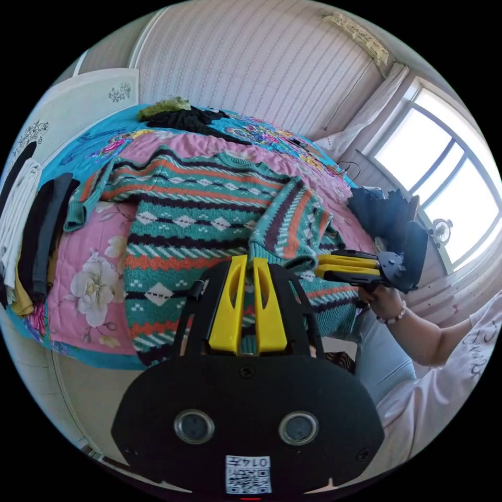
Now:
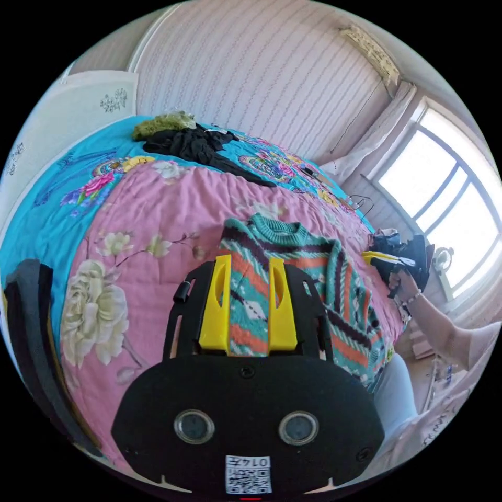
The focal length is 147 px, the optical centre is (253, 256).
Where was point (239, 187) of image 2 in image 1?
[217, 144]
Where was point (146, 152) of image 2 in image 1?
[149, 127]
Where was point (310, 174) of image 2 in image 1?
[297, 144]
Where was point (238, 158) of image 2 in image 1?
[224, 128]
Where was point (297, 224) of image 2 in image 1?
[260, 163]
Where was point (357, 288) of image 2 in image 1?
[315, 208]
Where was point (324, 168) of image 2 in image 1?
[318, 143]
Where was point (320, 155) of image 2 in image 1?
[314, 132]
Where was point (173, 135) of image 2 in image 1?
[170, 114]
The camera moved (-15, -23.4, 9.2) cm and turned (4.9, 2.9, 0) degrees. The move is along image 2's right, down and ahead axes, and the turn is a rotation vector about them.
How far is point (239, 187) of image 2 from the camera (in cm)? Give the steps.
In image 1: (217, 144)
Lens distortion: too large to triangulate
Estimated depth: about 51.0 cm
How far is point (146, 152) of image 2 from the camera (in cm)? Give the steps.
In image 1: (149, 127)
Lens distortion: too large to triangulate
Estimated depth: about 44.8 cm
